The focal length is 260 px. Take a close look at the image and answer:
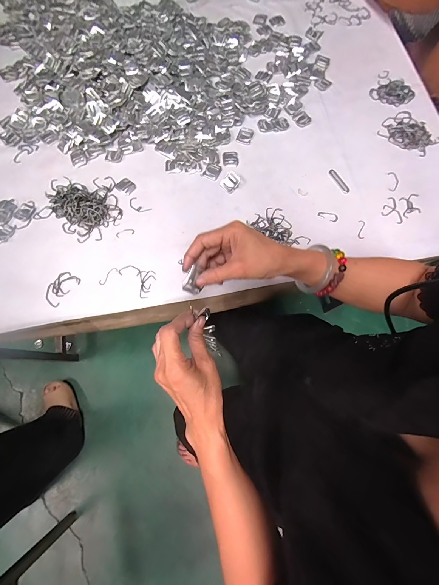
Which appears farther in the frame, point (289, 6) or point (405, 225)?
point (289, 6)

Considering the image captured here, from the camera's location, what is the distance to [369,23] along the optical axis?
63.0 centimetres

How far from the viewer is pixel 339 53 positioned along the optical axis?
1.963 ft

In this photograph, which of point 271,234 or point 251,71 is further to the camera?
point 251,71

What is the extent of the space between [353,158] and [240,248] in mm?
402

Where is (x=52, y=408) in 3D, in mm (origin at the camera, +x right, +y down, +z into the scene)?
(-643, 448, 1016)

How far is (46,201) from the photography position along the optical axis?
512 mm

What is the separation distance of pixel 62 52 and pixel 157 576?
159.0 cm

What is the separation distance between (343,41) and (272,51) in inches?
6.69

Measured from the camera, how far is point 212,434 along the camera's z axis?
0.276 metres

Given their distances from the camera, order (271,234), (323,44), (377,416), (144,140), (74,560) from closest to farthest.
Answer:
(377,416), (271,234), (144,140), (323,44), (74,560)

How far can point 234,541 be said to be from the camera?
0.265 metres

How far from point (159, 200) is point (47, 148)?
0.272 metres

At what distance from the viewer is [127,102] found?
0.544m

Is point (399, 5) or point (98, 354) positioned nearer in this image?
point (399, 5)

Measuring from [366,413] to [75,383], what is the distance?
4.070ft

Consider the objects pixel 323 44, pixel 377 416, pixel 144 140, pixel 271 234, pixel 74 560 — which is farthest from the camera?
pixel 74 560

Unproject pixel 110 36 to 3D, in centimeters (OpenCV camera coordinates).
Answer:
(-23.4, -55.0, 56.7)

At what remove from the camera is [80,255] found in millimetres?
483

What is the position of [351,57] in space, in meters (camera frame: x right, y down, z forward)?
(0.297, -0.528, 0.593)

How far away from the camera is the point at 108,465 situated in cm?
107.3

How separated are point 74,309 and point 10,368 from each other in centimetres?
108.2

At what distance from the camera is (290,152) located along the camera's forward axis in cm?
53.2
